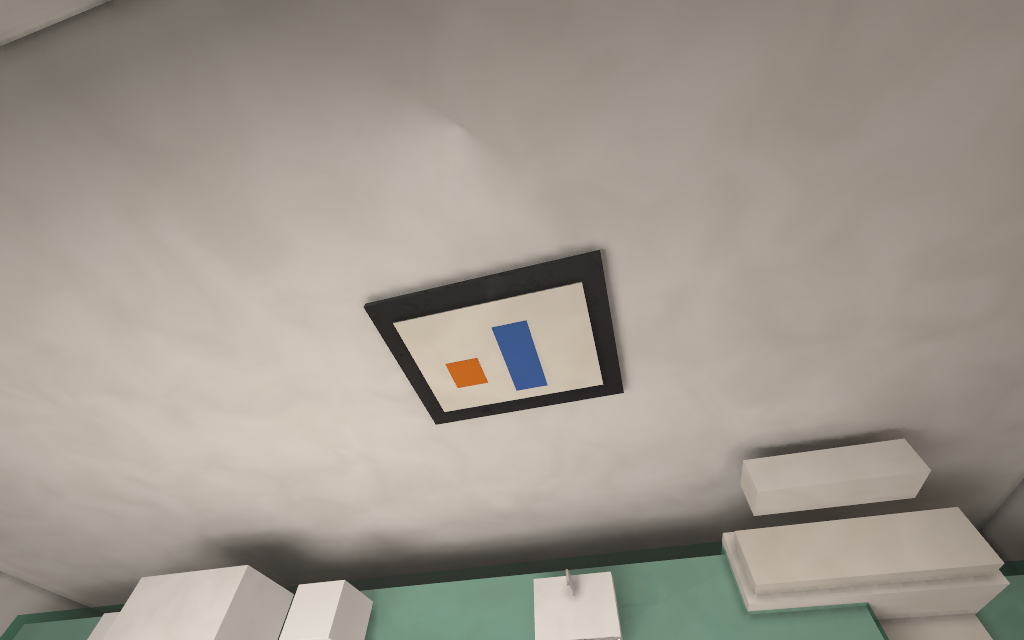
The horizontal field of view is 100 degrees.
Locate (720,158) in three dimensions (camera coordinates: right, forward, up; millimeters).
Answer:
(543, 1114, 421)

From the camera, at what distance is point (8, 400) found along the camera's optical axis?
1755 mm

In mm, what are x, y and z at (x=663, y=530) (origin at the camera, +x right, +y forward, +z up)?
(848, 2394, -1178)

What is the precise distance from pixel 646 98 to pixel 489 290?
668mm

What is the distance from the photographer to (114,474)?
2097mm

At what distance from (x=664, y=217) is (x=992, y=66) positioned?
76.3 centimetres

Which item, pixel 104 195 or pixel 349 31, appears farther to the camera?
pixel 104 195

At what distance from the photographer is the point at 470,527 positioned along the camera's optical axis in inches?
94.40

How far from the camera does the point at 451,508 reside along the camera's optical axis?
2.267m

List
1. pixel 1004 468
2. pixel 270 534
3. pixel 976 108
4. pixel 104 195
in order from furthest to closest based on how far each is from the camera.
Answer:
pixel 270 534 > pixel 1004 468 > pixel 104 195 > pixel 976 108

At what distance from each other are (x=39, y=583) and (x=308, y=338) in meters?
3.451

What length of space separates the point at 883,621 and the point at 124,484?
3499 mm

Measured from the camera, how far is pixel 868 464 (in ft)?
5.403

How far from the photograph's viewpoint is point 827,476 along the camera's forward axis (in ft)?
5.425

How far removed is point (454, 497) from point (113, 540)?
7.054ft

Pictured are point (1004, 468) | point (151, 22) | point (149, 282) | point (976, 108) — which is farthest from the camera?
point (1004, 468)

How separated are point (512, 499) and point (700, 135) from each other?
6.065ft

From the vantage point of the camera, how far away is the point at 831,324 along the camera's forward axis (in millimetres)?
1456

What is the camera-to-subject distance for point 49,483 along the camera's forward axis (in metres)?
2.156

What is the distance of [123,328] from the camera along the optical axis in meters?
1.504

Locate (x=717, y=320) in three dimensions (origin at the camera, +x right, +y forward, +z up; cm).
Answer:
(69.7, 145.1, -0.2)

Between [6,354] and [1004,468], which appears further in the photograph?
[1004,468]

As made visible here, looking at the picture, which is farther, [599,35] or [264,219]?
[264,219]
